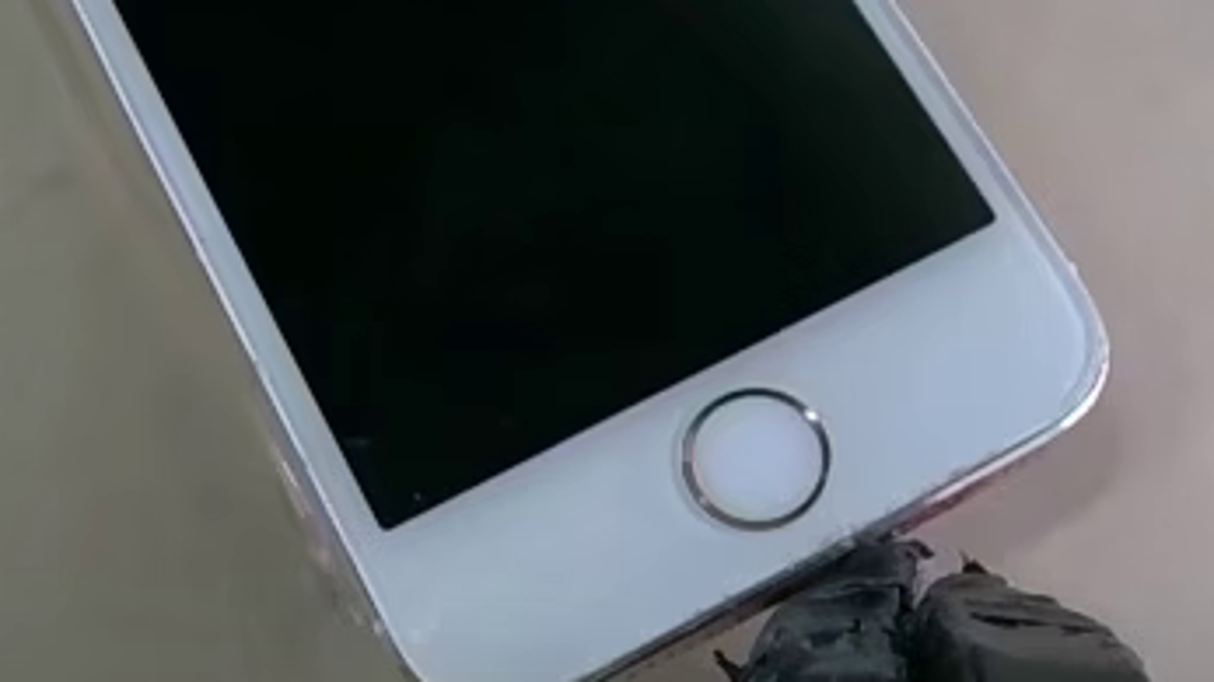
| distance camera to the round home button | 100 mm |
| the round home button real width | 11 mm |
